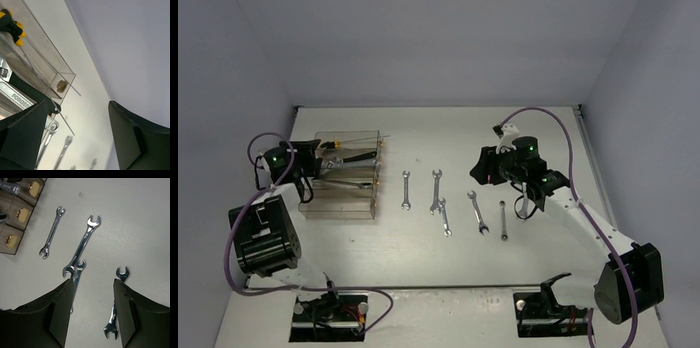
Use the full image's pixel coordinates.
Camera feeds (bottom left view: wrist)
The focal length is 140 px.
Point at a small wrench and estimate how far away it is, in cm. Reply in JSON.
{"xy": [52, 231], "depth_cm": 38.1}
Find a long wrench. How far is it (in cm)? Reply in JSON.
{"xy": [82, 245], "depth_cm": 34.4}
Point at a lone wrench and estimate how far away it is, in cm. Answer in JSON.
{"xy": [123, 277], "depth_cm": 30.1}
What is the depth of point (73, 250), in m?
0.353
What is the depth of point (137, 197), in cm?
31.2
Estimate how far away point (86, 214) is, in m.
0.352
